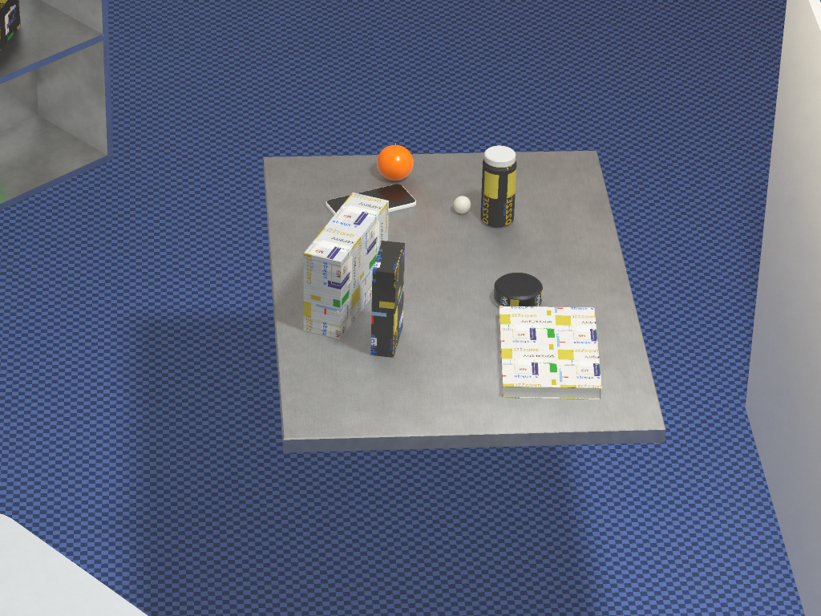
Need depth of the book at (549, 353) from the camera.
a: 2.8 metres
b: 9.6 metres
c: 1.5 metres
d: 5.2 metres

d

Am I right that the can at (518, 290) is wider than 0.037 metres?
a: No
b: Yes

b

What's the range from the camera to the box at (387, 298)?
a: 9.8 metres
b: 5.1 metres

b

